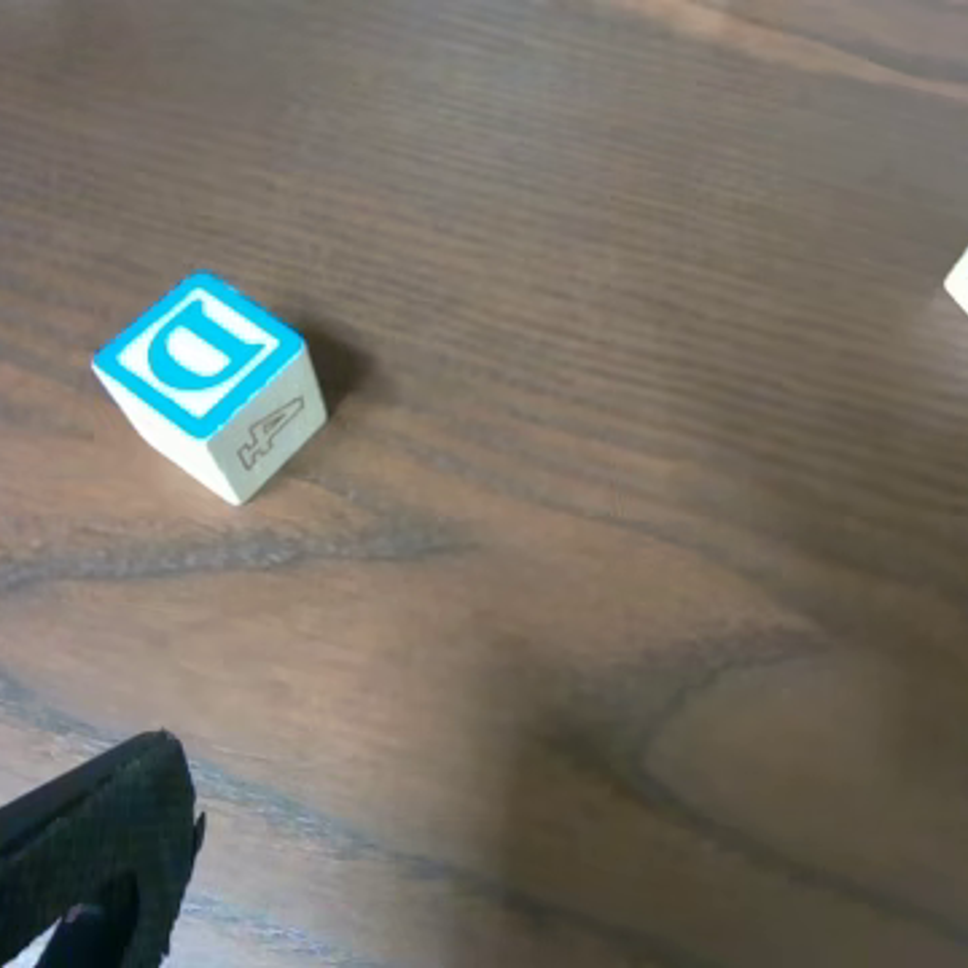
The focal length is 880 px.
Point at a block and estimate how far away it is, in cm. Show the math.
Position in the image: (208, 375)
Opposite edges: (146, 312), (291, 456)
Size in the image = sqrt((291 - 146)^2 + (456 - 312)^2) = 204 px
Actual size ≈ 4.0 cm
Depth = focal length * actual size / size in the image = 880 * 4.0 / 204 = 17.3 cm
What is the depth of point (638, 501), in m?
0.198
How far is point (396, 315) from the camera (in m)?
0.212
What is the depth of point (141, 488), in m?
0.186
